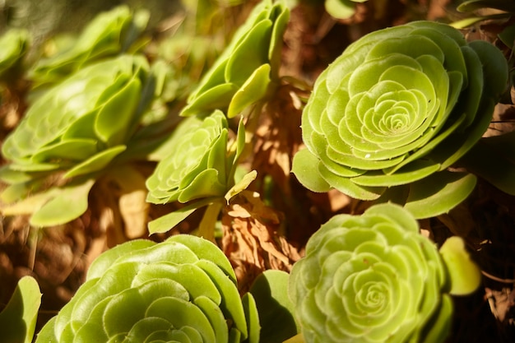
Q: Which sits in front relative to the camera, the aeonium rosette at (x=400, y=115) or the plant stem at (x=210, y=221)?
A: aeonium rosette
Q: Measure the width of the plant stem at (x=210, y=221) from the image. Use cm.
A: 1.0
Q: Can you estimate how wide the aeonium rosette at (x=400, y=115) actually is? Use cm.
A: 14.2
